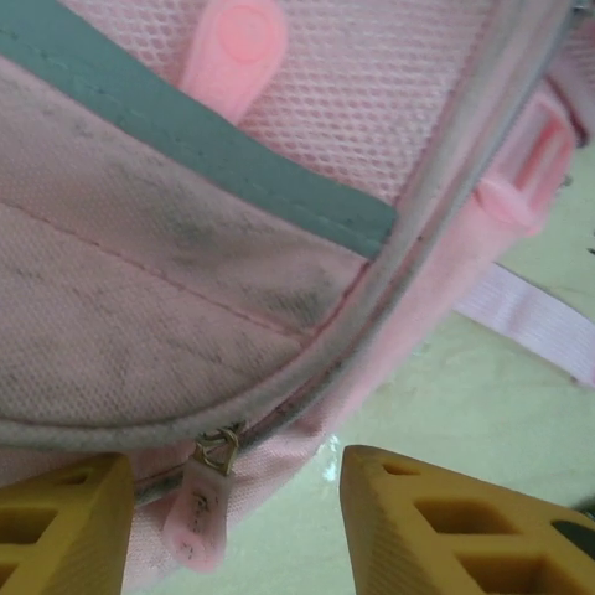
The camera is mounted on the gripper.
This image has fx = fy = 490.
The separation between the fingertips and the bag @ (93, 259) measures 49 mm.
